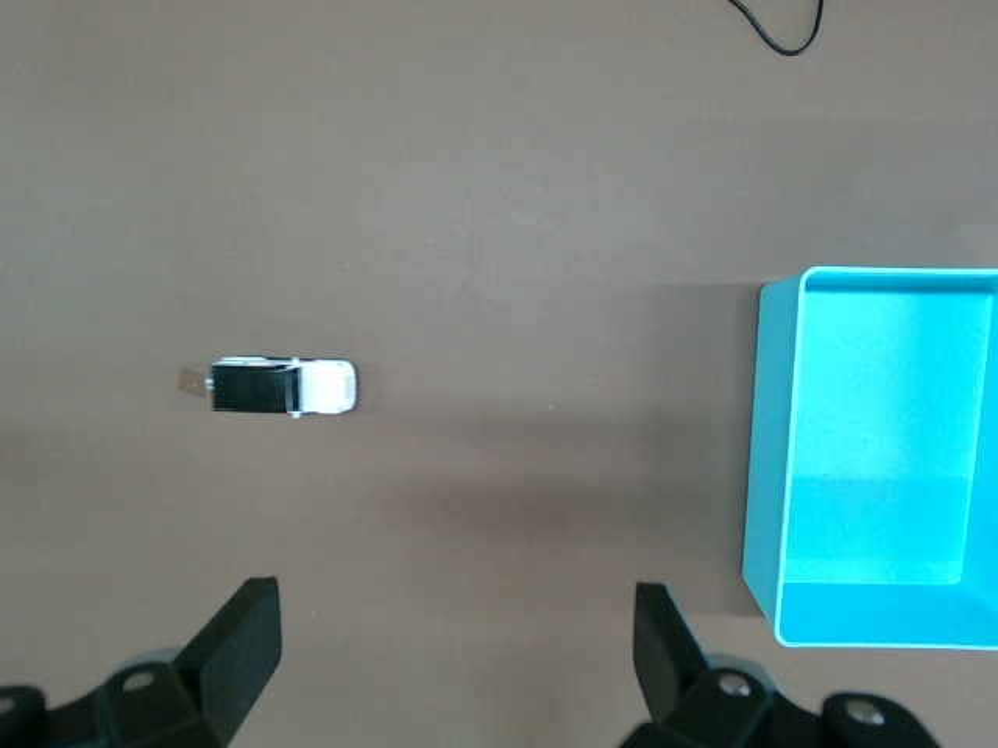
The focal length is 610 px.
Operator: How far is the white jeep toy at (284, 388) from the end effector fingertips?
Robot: about 391 mm
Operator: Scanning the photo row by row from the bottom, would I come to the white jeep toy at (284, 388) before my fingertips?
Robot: no
